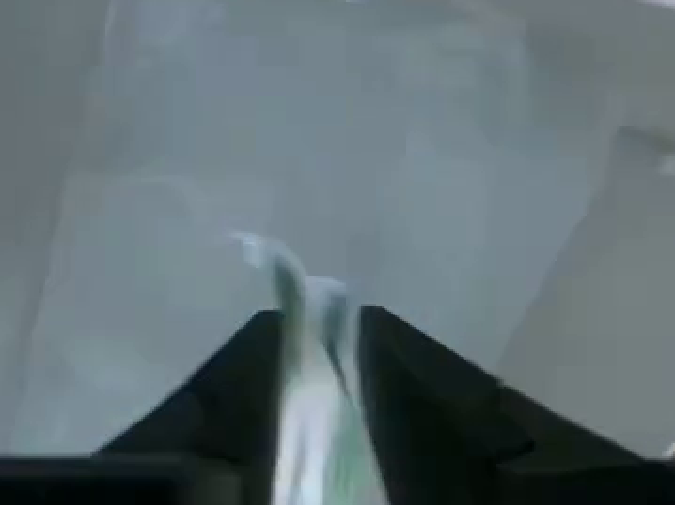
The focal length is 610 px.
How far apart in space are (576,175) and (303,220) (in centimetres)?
6.8

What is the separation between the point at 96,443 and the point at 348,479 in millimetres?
76

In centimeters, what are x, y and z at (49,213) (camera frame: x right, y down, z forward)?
(-7.3, -1.0, 14.6)

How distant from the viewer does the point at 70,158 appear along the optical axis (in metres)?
0.140

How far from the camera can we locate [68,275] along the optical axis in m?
0.153

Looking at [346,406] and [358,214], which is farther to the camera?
[346,406]

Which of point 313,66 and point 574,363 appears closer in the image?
point 313,66

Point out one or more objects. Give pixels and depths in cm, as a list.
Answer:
- pale green wrapped strip [303,374]: 17.0 cm

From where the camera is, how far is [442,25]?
13.8cm

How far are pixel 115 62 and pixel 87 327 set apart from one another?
0.236ft

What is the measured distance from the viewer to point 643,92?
14.9 cm

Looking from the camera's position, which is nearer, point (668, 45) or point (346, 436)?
point (668, 45)

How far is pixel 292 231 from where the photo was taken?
153 mm

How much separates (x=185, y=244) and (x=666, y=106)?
0.119 meters

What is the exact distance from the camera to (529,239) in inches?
6.37

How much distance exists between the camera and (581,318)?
17.2cm

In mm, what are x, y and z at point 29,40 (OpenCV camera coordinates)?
(-70, -48, 129)

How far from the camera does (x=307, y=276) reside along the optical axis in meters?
0.159
